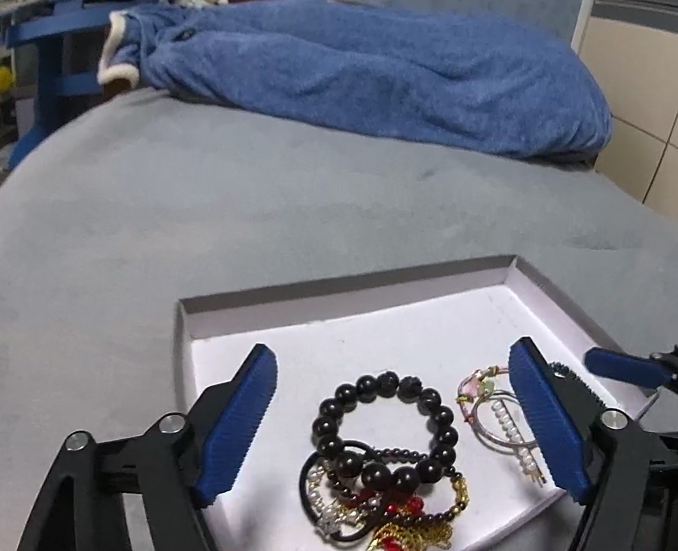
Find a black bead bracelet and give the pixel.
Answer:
(389, 390)

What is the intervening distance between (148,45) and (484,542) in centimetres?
101.3

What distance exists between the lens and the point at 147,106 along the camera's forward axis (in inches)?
24.94

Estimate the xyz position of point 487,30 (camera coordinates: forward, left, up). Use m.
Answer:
(0.901, -0.441, 0.769)

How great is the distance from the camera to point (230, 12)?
918 mm

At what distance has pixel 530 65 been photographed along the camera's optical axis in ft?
2.597

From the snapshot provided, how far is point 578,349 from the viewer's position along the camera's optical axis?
26.0cm

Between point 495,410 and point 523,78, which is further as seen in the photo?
point 523,78

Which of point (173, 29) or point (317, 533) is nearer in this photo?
point (317, 533)

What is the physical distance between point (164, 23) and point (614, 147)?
185.2 cm

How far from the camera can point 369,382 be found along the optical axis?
8.60 inches

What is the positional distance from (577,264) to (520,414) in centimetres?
29.5

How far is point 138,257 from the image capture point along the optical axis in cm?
30.3

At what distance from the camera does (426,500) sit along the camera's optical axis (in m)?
0.167

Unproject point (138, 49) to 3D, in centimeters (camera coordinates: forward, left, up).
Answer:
(65.8, 50.1, 51.2)

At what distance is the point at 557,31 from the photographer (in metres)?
1.387

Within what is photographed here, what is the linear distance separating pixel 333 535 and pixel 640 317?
405 mm

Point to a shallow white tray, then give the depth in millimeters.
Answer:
[395,330], 274 millimeters

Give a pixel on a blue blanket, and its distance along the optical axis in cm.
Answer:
[383, 72], 78.4 cm

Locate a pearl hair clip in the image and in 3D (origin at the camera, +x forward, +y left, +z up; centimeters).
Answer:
(511, 438), at (20.1, -10.6, -10.7)
